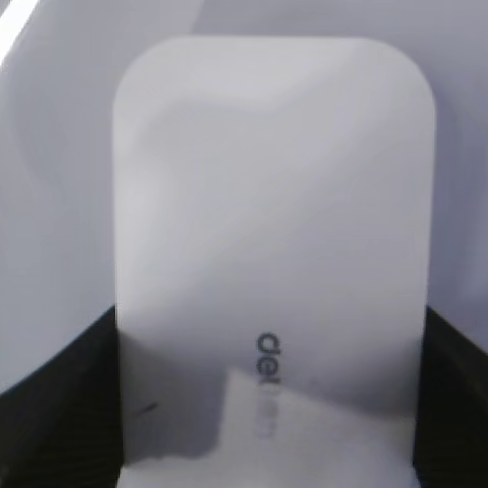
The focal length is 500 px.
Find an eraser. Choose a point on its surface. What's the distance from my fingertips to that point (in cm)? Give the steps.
Where the fingertips would meet: at (266, 330), depth ≈ 12.1 cm
Eraser: at (269, 203), depth ≈ 9.2 cm
Ahead = object depth - fingertip depth = 9.2 - 12.1 = -2.9 cm
Right of the fingertips ≈ 0.1 cm
Down from the fingertips ≈ -2.9 cm
Distance = sqrt(ahead^2 + right^2 + down^2) = sqrt((-2.9)^2 + 0.1^2 + (-2.9)^2) = 4.1 cm
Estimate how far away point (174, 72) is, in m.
0.090
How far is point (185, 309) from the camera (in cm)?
9.4
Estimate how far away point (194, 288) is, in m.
0.093
